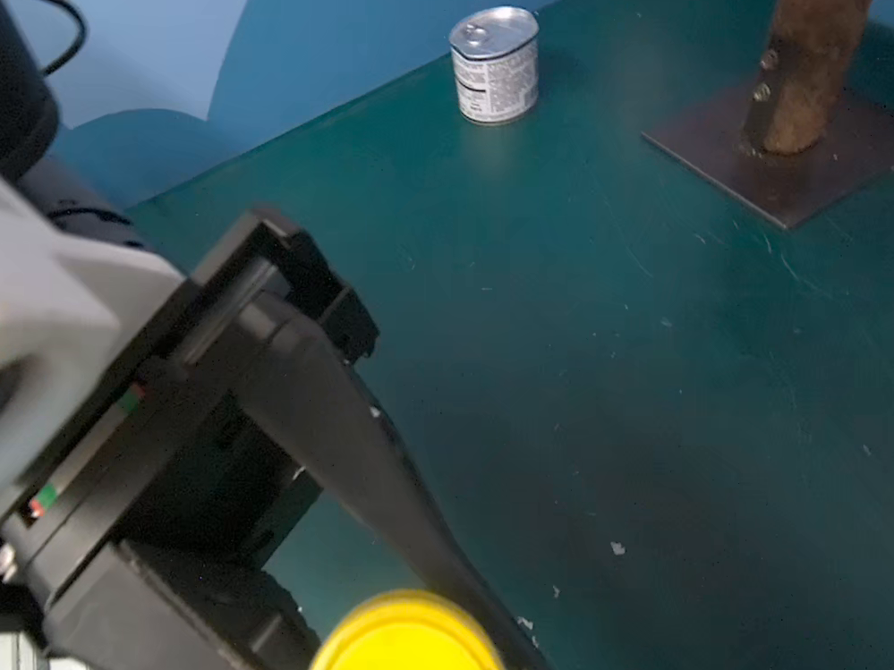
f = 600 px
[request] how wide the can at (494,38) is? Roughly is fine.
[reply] 0.07 metres
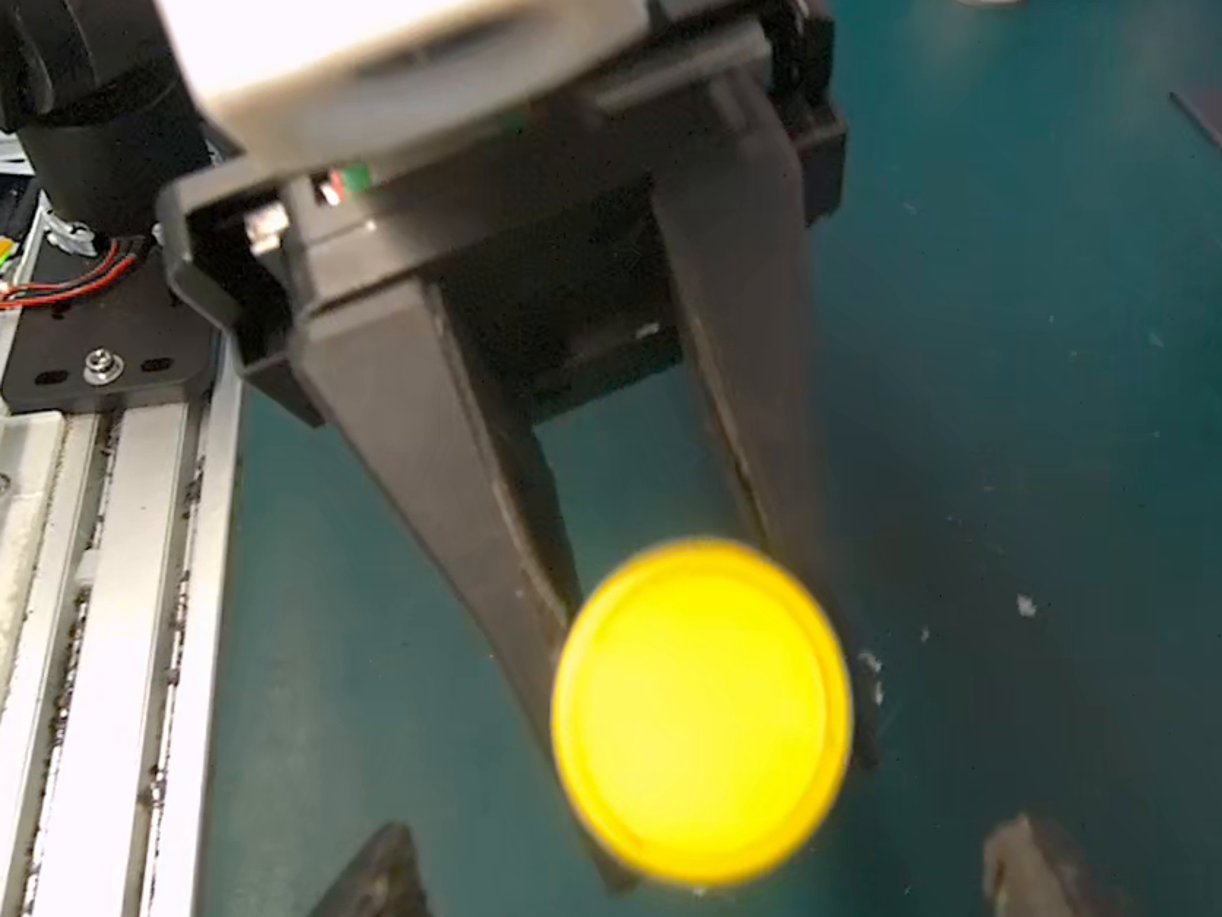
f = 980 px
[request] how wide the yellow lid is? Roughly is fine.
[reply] 0.03 metres
